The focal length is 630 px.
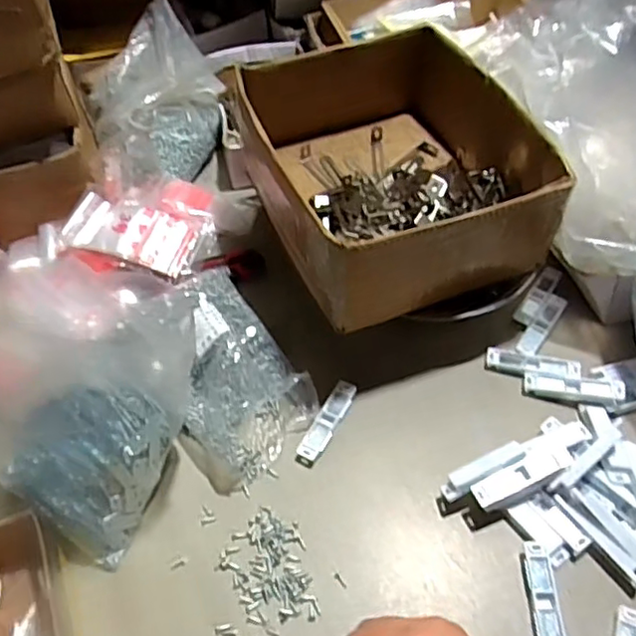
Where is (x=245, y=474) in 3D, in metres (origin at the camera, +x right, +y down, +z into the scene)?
(-0.070, 0.150, 0.605)

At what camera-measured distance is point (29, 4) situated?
0.602 m

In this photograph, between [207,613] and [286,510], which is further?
[286,510]

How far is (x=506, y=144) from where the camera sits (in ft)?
2.220

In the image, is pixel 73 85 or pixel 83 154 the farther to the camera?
pixel 73 85

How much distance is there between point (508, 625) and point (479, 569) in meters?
0.048

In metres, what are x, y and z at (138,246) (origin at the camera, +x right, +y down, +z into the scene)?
(-0.206, -0.082, 0.721)

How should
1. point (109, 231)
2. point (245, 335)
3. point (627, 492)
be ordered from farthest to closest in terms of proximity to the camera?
1. point (109, 231)
2. point (245, 335)
3. point (627, 492)

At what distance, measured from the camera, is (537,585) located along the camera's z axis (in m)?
0.538

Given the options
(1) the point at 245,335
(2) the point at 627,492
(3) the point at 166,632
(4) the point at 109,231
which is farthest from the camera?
(4) the point at 109,231

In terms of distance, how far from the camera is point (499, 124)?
67.8cm

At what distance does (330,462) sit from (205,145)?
1.583ft

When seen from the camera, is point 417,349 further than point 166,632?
Yes

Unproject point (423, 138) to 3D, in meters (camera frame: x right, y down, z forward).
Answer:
(0.129, -0.219, 0.776)

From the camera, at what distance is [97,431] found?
1.842 ft

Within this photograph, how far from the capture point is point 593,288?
0.709 m

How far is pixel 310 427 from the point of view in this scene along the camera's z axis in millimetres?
637

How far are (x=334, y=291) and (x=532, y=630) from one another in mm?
330

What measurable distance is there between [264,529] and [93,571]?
153 millimetres

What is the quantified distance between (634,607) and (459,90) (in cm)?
54.4

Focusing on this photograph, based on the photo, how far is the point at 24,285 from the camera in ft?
2.387

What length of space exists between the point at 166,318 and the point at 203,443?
0.136 metres

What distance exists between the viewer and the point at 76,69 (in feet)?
2.966
